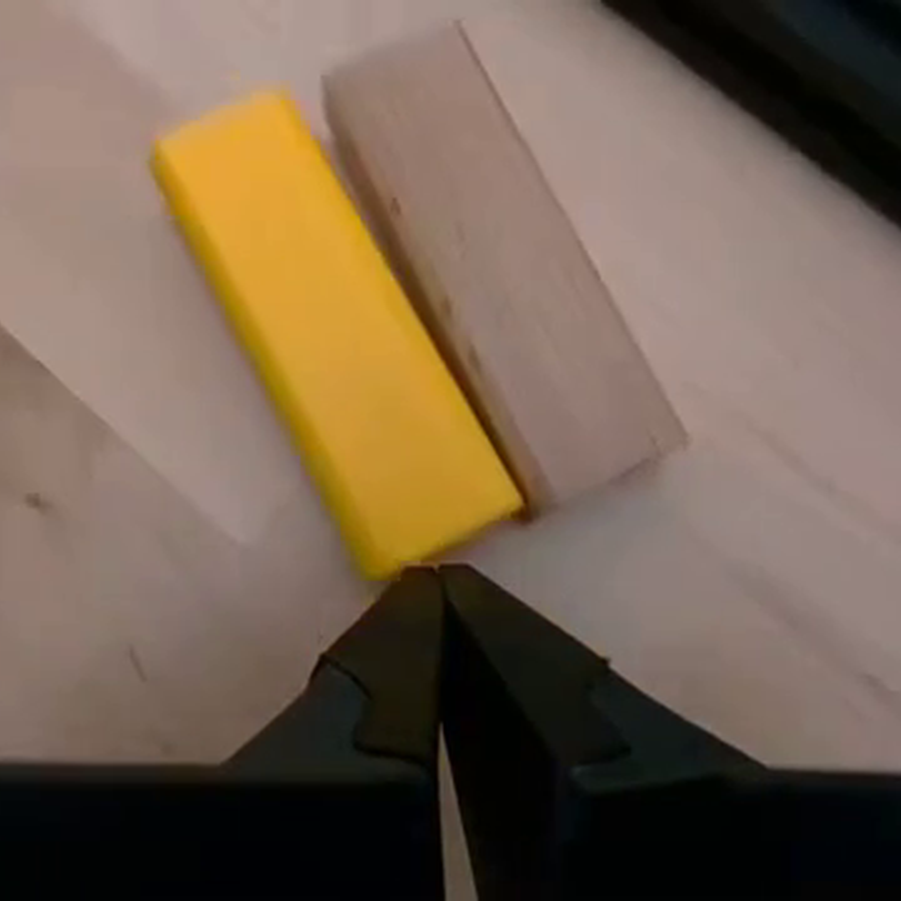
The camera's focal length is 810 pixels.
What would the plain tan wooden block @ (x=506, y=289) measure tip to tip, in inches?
3.0 inches
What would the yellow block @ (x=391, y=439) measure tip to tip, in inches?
3.0 inches
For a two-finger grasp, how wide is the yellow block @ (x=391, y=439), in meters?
0.024 meters
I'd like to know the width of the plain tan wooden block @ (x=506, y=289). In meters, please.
0.026 meters
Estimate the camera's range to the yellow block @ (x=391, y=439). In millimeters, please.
116 millimeters
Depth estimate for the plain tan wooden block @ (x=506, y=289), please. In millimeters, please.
120 millimeters
